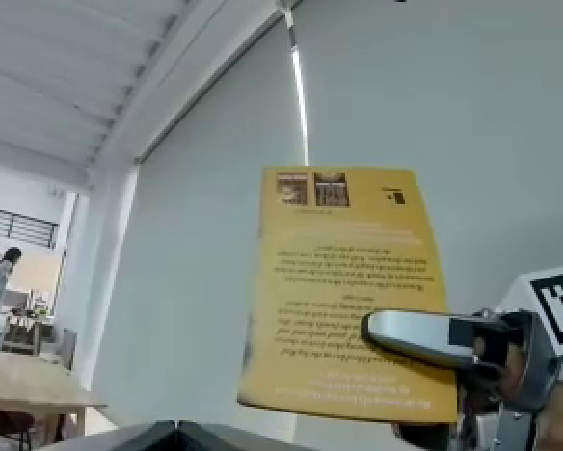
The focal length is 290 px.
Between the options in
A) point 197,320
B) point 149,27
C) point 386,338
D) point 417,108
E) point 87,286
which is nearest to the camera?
point 386,338

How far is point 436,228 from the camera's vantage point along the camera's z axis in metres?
0.646

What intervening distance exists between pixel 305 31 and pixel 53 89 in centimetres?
192.0

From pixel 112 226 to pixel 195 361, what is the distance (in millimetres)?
1450

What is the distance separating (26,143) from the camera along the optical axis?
2244mm

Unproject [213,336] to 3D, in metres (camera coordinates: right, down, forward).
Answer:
(-0.233, 0.404, 0.998)

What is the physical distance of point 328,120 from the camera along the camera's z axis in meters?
0.950

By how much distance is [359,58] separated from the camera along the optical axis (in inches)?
36.64

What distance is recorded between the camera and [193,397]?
3.110 feet

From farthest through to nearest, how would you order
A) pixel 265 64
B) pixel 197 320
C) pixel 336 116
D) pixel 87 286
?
pixel 87 286, pixel 265 64, pixel 197 320, pixel 336 116

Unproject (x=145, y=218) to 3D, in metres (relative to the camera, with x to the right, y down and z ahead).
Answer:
(-0.870, -0.065, 1.776)

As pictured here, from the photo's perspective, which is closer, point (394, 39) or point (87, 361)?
point (394, 39)

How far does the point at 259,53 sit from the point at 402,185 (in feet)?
4.327

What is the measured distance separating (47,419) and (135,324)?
1.282 metres

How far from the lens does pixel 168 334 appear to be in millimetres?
1185

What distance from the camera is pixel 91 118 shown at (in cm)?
214.1

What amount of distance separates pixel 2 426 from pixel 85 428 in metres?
0.493

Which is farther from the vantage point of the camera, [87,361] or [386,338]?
[87,361]

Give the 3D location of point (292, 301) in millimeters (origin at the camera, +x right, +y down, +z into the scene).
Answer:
(10, 60, 233)

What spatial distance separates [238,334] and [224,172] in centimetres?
70.4

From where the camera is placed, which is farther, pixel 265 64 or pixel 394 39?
pixel 265 64

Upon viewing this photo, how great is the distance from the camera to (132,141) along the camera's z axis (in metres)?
2.127

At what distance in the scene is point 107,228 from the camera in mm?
1931
